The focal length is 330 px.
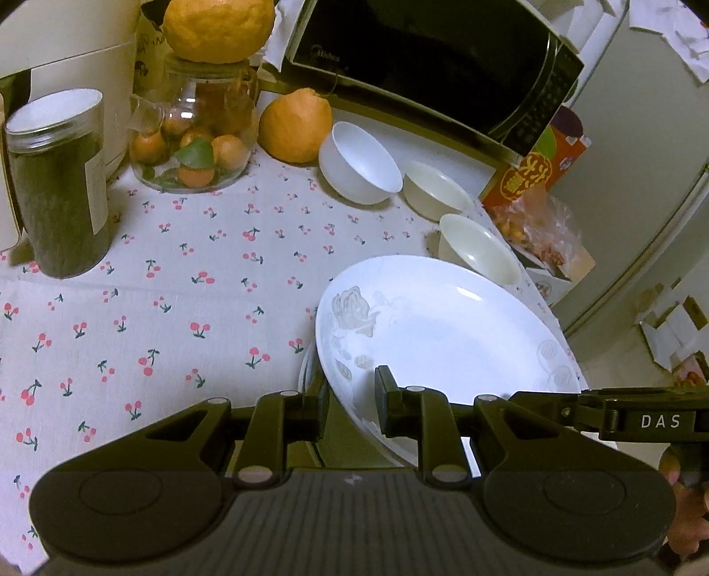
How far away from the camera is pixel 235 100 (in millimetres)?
268

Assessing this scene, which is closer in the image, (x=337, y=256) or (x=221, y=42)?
(x=221, y=42)

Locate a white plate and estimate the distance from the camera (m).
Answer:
(443, 328), 0.221 m

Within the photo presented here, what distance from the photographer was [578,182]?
0.716m

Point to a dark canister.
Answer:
(58,186)

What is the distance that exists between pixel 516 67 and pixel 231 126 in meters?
0.417

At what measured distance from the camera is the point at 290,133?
35.0 cm

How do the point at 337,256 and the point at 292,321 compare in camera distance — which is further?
the point at 337,256

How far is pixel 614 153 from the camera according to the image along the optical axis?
608 millimetres

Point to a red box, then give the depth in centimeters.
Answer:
[531, 168], 70.9 centimeters

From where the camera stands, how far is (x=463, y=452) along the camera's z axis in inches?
2.59

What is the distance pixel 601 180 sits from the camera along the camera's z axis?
0.656m

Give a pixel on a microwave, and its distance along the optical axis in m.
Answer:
[434,61], 0.353 m

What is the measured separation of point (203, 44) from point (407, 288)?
0.805ft

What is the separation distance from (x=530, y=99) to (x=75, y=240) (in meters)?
0.615

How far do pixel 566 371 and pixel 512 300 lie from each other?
2.70 inches

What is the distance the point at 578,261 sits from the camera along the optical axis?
741mm

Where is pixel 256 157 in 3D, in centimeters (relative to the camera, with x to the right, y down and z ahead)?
(-11.6, -17.7, 36.4)

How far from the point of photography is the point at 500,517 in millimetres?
44

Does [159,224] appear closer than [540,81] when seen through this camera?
Yes

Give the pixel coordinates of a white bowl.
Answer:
(359, 163)

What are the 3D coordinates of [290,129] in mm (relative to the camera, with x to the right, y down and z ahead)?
(-73, -203, 347)
